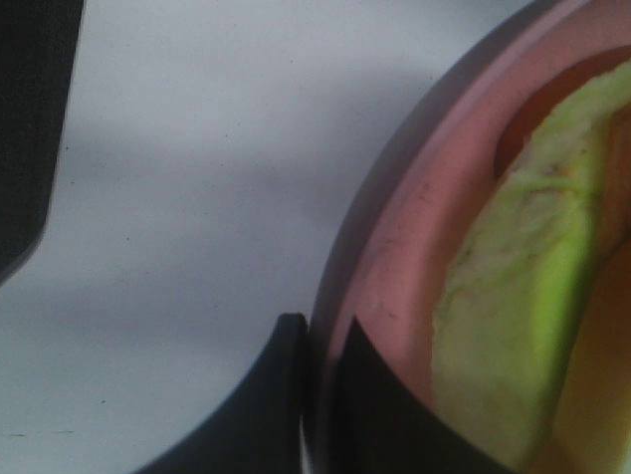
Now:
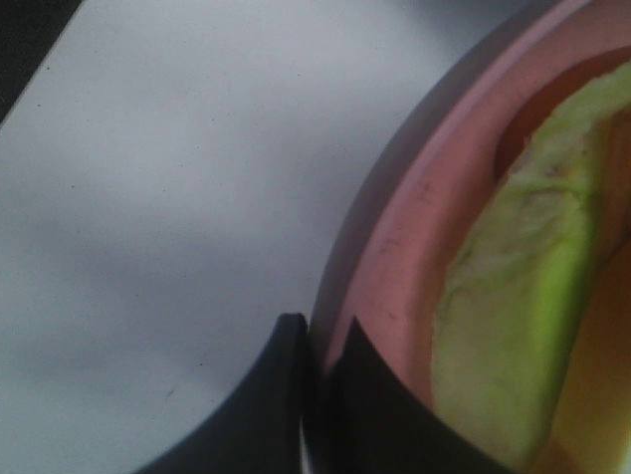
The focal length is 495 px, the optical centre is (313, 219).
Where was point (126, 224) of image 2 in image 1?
[183, 256]
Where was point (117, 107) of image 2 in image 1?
[137, 160]
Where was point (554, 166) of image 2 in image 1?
[556, 162]
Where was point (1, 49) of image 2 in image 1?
[20, 151]
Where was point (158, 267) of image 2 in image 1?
[223, 281]
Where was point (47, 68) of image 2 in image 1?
[64, 151]
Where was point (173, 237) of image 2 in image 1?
[227, 252]
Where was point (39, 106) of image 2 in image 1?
[71, 185]
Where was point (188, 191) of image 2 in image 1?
[225, 209]
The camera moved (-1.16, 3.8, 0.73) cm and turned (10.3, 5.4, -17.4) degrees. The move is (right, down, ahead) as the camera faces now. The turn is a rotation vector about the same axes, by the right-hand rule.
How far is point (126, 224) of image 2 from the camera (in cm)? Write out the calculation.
Match in image 1: (183, 256)
Lens distortion: small
With the camera's turn undone = (183, 256) rotated by (-10.3, -5.4, 17.4) degrees = (109, 298)
Parallax in y = 298 - 224 = 74 px
Pixels from centre = 298 - 219 = 79 px
Depth = (focal length * move down - pixels from centre * move ahead) / parallax = (495 * 3.8 - 79 * 0.73) / 74 = (1881 - 57.67) / 74 = 1823.33 / 74 = 24.6 cm
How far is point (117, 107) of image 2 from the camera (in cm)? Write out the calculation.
Match in image 1: (137, 160)
Lens distortion: small
With the camera's turn undone = (137, 160) rotated by (-10.3, -5.4, 17.4) degrees = (99, 189)
Parallax in y = 189 - 107 = 82 px
Pixels from centre = 189 - 219 = -30 px
Depth = (focal length * move down - pixels from centre * move ahead) / parallax = (495 * 3.8 - (-30) * 0.73) / 82 = (1881 - (-21.9)) / 82 = 1902.9 / 82 = 23.2 cm
